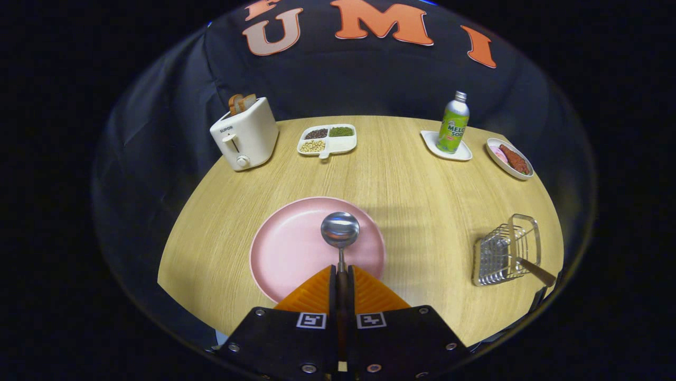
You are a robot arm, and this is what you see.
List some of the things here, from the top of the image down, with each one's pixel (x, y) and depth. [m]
bread slice: [244, 103]; 0.333 m
green soda bottle: [454, 123]; 0.313 m
white toaster: [246, 139]; 0.346 m
white divided dish: [336, 145]; 0.434 m
white divided dish: [463, 153]; 0.389 m
brown handled utensil: [339, 229]; 0.188 m
pink plate: [289, 247]; 0.261 m

